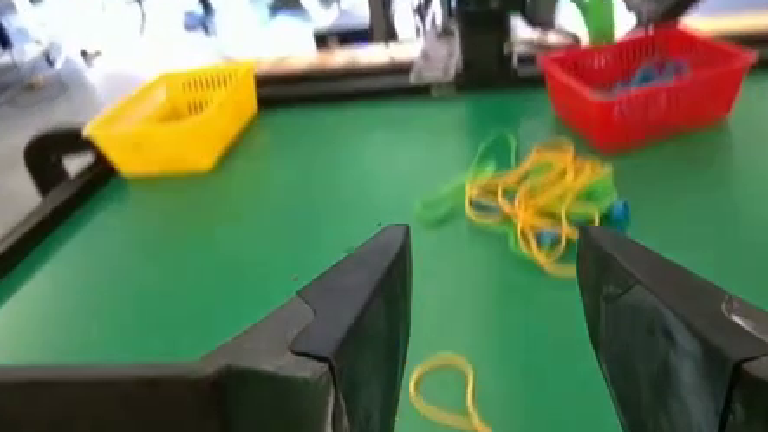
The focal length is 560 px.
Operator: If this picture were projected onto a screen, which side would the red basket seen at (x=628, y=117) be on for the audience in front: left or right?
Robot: right
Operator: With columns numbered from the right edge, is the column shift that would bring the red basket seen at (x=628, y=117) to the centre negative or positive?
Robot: positive
